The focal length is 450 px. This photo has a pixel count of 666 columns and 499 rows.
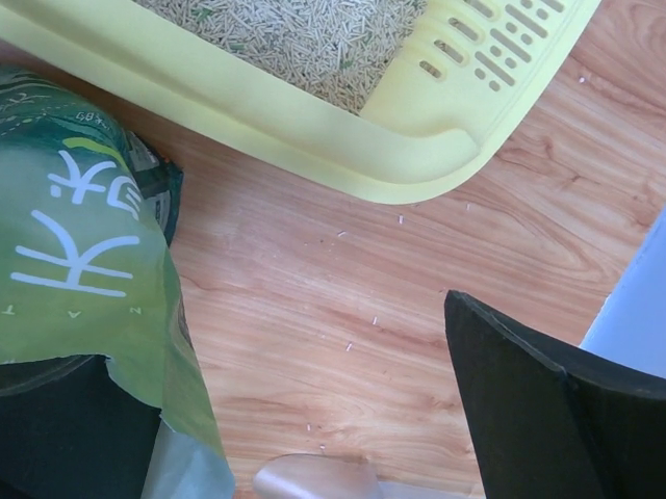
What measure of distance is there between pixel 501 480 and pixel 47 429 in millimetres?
94

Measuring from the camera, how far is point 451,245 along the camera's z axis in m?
0.364

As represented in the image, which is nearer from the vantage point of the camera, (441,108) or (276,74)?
(441,108)

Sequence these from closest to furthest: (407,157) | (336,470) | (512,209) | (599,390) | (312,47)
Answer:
(599,390) < (407,157) < (312,47) < (512,209) < (336,470)

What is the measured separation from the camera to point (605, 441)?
6.6cm

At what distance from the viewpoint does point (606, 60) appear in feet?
1.135

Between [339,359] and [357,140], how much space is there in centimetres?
21.9

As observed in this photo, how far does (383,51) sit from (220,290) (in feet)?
0.653

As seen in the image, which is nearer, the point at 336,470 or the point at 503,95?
the point at 503,95

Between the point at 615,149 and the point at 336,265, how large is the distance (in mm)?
252

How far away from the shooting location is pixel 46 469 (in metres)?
0.071

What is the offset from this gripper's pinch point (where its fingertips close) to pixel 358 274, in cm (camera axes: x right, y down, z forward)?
(3.1, 0.3, 20.1)

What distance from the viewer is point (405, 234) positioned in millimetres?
349

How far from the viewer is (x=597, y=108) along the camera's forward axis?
0.358m

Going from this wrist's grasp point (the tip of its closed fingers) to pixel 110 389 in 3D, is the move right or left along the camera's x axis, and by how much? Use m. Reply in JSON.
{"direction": "left", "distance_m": 0.036}

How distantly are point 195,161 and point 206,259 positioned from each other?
69 millimetres

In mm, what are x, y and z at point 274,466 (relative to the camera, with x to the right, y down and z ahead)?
(-52, 190, 389)

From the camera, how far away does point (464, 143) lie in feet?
0.726

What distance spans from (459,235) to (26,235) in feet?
0.997

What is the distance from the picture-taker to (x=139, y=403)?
10.7 cm

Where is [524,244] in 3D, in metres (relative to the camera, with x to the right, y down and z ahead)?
(0.162, -0.004, 0.382)

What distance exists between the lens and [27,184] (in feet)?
0.433

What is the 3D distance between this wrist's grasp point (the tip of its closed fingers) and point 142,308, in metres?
0.050

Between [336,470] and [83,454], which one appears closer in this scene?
[83,454]

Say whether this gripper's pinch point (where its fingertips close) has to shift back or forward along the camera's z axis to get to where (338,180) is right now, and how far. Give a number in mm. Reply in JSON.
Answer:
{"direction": "forward", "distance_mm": 79}

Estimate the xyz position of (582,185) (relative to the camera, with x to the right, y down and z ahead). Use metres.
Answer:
(0.207, -0.053, 0.378)

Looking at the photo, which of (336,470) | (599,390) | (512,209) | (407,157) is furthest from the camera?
(336,470)
